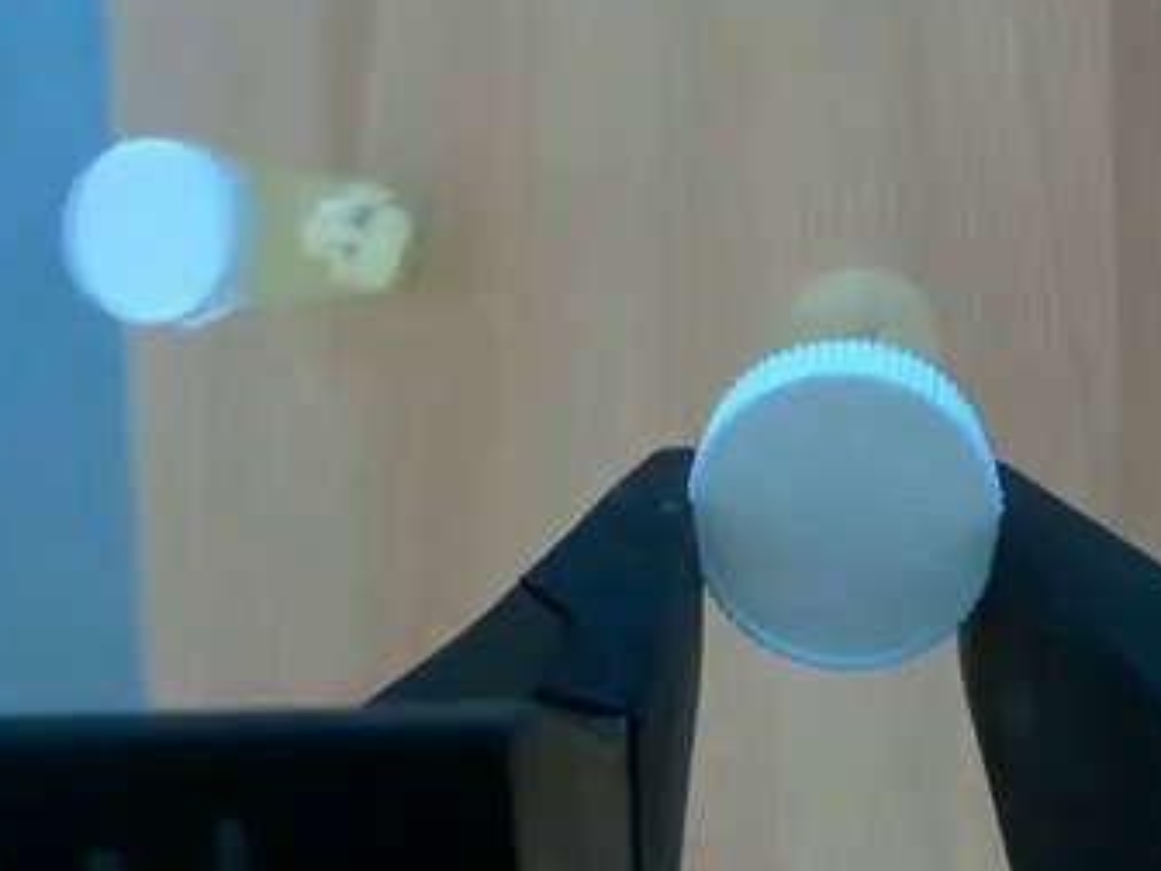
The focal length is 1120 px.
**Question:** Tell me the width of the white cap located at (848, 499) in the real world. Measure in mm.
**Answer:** 23

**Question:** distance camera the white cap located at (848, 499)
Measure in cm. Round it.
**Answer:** 9

